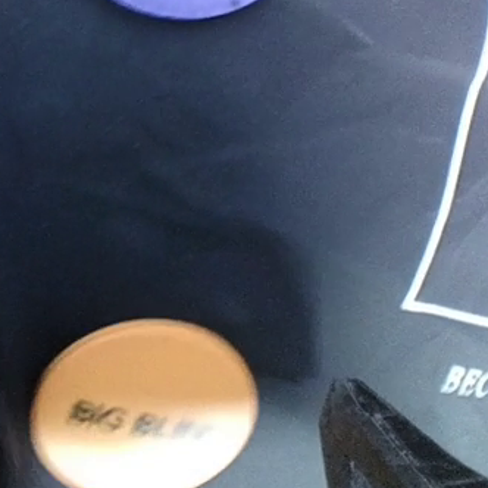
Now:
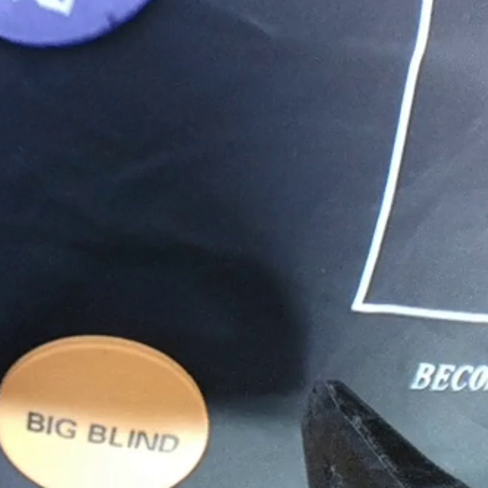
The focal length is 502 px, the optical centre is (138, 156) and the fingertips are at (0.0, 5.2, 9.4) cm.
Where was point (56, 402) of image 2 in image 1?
[110, 389]
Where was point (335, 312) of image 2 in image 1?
[387, 309]
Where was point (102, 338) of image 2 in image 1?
[170, 323]
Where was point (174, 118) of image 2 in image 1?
[273, 106]
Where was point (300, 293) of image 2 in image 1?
[359, 287]
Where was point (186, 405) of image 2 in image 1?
[237, 394]
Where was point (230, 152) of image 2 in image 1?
[316, 145]
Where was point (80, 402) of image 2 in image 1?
[134, 389]
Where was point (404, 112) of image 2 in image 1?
[464, 130]
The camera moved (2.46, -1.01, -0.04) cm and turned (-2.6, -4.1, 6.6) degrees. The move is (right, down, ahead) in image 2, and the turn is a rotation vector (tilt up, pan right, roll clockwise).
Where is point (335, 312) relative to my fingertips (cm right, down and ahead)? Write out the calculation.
Match in image 1: (387, 309)
Lens distortion: too large to triangulate
Depth ~ 9.6 cm
Right of the camera ~ 4.1 cm
Down from the camera ~ 3.3 cm
From the fingertips = (right, down, depth) - fingertips = (4.1, 3.3, 9.6) - (0.0, 5.2, 9.4) = (4.1, -1.9, 0.2) cm
Between the fingers? maybe
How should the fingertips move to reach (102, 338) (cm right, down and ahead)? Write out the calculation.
Match in image 1: (170, 323)
Lens distortion: small
Corrected for the turn = (170, 323) rotated by (2.6, 4.1, -6.6) degrees = (223, 293)
Parallax in x = 223 - 102 = 121 px
Pixels from centre = 223 - 138 = 85 px
Depth = (focal length * move right - pixels from centre * move ahead) / parallax = (502 * 2.46 - 85 * (-0.04)) / 121 = (1234.92 - (-3.4)) / 121 = 1238.32 / 121 = 10.2 cm
Right of the camera ~ -0.8 cm
Down from the camera ~ 3.9 cm
From the fingertips = (right, down, depth) - fingertips = (-0.8, 3.9, 10.2) - (0.0, 5.2, 9.4) = (-0.8, -1.3, 0.8) cm
Between the fingers? maybe
